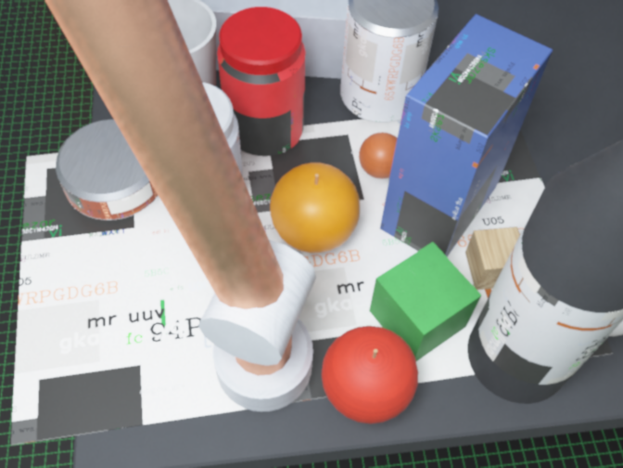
The real-world distance between the cube @ 489,254 and the box @ 460,133 is approximately 13 centimeters.
Between the box @ 460,133 and the can @ 385,54, the greater distance from the camera belongs to the can.
Along the camera's viewing axis, the cube @ 489,254 is 54 centimeters out.
The image puts point 326,0 at a depth of 64 centimeters.
Between point 389,375 and point 221,14, the one that lies farther from the camera is point 221,14.
Between point 263,311 and point 273,195, the object deeper in the scene is point 273,195.
Measured in 3D, the distance from the can @ 385,54 to point 425,257 is 18 centimeters.
The estimated depth of point 425,257 from the camera is 52 centimeters.
